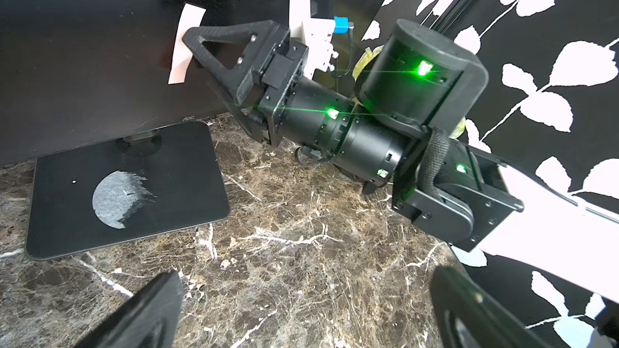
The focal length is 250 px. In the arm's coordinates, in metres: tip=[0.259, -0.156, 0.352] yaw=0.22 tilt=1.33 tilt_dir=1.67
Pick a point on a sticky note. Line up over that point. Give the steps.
Sticky note: pixel (179, 67)
Where the gripper would land: below the image
Gap right in the image ≈ -0.102 m
Gap up in the image ≈ 0.201 m
Image right, in the arm's axes = (cos(yaw), sin(yaw)) = (cos(0.22), sin(0.22)) = (0.976, 0.218)
Image up, in the arm's axes = (-sin(yaw), cos(yaw)) = (-0.218, 0.976)
Move = gap right × image right + gap up × image up = -0.102 × (0.976, 0.218) + 0.201 × (-0.218, 0.976) = (-0.143, 0.174) m
New position = tip + move = (0.259, -0.156) + (-0.143, 0.174) = (0.116, 0.018) m
Distance to move = √((-0.143)² + 0.174²) = 0.225 m
Already lined up (within 0.02 m)? 0.225 ≥ 0.02, so no
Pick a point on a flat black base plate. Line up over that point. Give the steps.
Flat black base plate: pixel (61, 216)
Where the gripper would land: below the image
Gap right in the image ≈ -0.196 m
Gap up in the image ≈ 0.148 m
Image right, in the arm's axes = (cos(yaw), sin(yaw)) = (cos(0.22), sin(0.22)) = (0.976, 0.218)
Image up, in the arm's axes = (-sin(yaw), cos(yaw)) = (-0.218, 0.976)
Move = gap right × image right + gap up × image up = -0.196 × (0.976, 0.218) + 0.148 × (-0.218, 0.976) = (-0.224, 0.102) m
New position = tip + move = (0.259, -0.156) + (-0.224, 0.102) = (0.035, -0.054) m
Distance to move = √((-0.224)² + 0.102²) = 0.246 m
Already lined up (within 0.02 m)? 0.246 ≥ 0.02, so no
